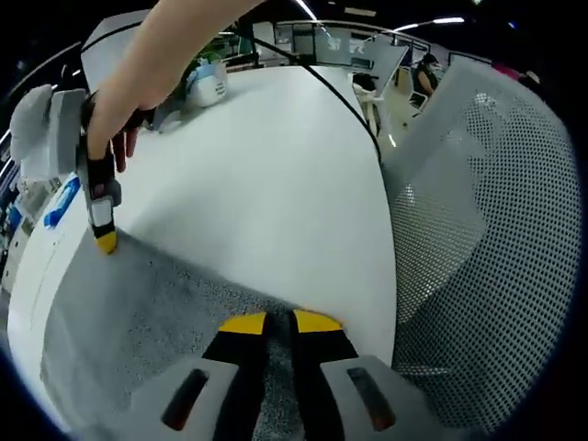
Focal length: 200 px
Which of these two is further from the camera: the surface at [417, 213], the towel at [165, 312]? The surface at [417, 213].
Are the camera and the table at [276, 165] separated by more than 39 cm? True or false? False.
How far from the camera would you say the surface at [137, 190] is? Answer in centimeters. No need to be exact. 23 cm.
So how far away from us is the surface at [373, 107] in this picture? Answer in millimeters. 762 mm.
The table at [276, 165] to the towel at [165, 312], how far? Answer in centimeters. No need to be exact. 20 cm.
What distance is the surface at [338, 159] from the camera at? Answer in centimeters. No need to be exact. 23 cm.
